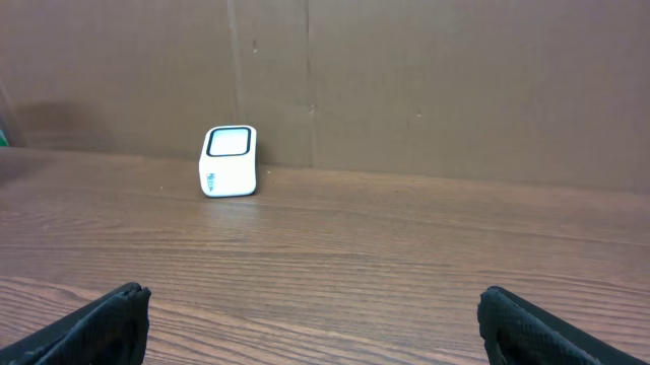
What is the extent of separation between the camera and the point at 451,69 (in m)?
0.531

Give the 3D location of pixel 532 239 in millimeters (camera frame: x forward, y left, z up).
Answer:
(427, -275, -77)

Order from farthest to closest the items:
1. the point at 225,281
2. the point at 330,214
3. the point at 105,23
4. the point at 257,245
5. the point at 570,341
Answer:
the point at 105,23
the point at 330,214
the point at 257,245
the point at 225,281
the point at 570,341

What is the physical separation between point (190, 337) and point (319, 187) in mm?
331

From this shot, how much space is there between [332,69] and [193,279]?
40.2 centimetres

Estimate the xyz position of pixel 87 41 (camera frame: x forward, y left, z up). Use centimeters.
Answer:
(66.9, 48.0, 28.8)

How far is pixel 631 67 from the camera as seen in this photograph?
473mm

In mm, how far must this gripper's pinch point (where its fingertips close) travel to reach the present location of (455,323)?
269

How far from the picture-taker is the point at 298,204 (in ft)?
1.724

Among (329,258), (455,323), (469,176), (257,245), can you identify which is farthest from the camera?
(469,176)

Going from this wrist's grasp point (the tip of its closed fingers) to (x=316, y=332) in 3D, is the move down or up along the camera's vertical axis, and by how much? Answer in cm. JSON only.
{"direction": "down", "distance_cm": 10.6}

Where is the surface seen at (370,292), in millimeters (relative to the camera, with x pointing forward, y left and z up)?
(350, -51, -119)

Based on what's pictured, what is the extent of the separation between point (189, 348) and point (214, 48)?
51.3cm

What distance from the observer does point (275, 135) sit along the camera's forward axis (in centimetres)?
65.2

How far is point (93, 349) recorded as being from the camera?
7.3 centimetres

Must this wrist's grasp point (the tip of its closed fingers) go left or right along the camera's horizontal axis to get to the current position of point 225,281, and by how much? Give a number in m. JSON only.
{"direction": "left", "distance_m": 0.108}

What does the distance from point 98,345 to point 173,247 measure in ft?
1.262

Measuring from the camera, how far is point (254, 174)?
54.0cm

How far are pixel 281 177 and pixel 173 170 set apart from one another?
0.226 m

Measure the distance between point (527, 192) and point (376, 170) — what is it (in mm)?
258

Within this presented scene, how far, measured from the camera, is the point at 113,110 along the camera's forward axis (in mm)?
724

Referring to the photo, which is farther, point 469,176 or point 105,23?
point 105,23

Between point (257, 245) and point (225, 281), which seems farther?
point (257, 245)

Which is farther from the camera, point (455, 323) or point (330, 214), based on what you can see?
point (330, 214)

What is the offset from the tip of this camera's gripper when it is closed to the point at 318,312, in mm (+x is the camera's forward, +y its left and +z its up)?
(231, 3, -96)

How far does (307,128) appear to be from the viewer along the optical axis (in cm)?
63.0

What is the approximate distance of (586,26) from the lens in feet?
1.531
